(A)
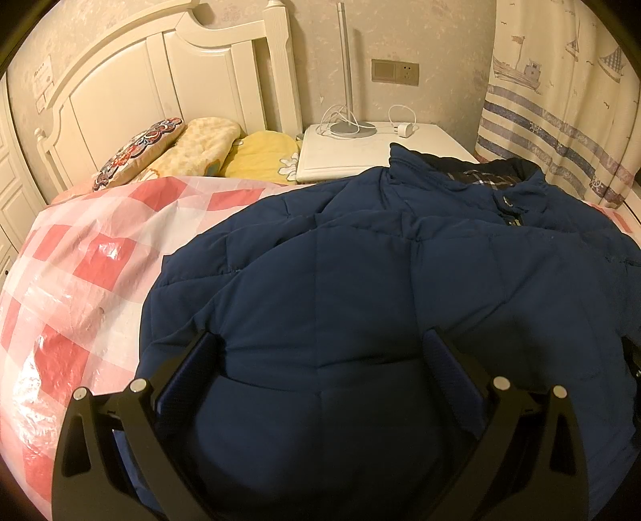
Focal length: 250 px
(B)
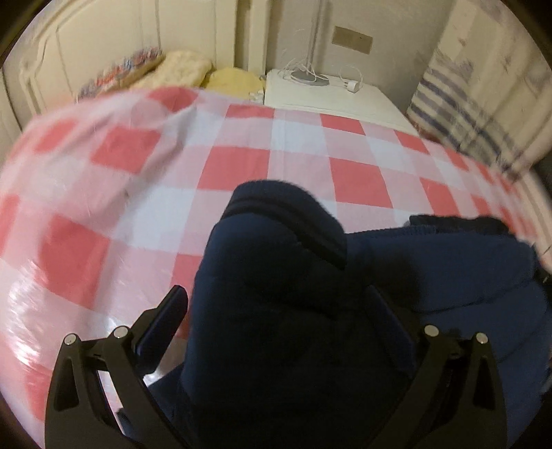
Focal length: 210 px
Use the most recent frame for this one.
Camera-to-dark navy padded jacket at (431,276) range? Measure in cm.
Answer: 9.3 cm.
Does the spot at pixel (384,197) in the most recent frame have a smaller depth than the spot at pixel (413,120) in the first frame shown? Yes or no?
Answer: Yes.
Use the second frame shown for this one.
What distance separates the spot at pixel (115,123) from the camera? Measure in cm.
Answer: 14.7 cm.
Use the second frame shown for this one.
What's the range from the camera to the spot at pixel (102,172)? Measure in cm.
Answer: 12.8 cm.
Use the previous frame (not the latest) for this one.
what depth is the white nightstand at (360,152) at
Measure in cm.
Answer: 58.9 cm.
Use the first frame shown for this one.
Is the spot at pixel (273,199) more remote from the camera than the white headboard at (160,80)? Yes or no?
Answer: No.
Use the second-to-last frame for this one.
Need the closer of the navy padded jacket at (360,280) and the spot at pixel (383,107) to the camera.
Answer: The navy padded jacket at (360,280).
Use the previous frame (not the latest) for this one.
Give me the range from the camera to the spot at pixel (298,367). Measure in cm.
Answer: 9.3 cm.
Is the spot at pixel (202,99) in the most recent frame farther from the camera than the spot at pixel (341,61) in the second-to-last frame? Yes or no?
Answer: No.
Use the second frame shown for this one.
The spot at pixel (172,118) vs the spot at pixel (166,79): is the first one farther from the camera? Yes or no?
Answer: No.
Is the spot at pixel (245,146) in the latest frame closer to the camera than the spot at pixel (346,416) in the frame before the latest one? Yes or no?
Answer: No.
